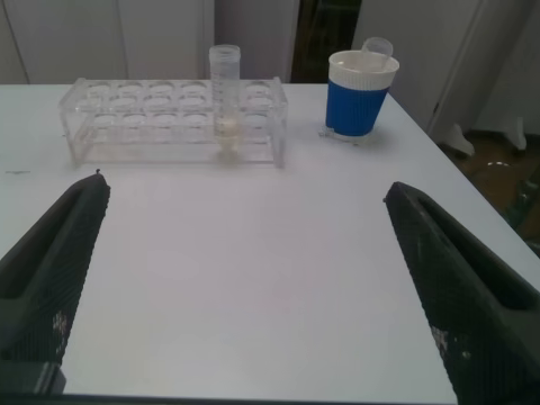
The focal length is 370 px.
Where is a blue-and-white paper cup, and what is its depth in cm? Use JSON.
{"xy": [358, 88], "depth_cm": 40.8}
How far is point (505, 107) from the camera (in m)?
1.743
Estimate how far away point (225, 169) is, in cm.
40.8
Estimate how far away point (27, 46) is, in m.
1.327
